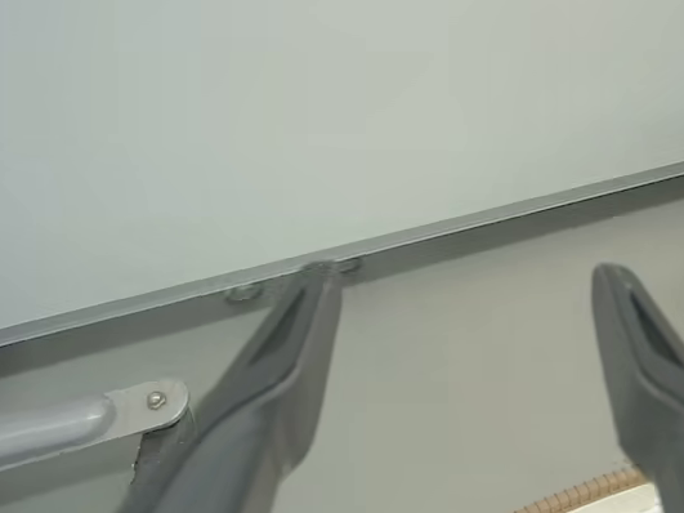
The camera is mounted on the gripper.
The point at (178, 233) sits 0.60 metres from the camera.
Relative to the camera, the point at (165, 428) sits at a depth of 0.55 metres.
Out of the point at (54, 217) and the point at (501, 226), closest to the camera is the point at (54, 217).
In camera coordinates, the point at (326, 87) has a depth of 0.53 metres.
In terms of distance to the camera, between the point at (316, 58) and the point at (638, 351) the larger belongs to the point at (316, 58).
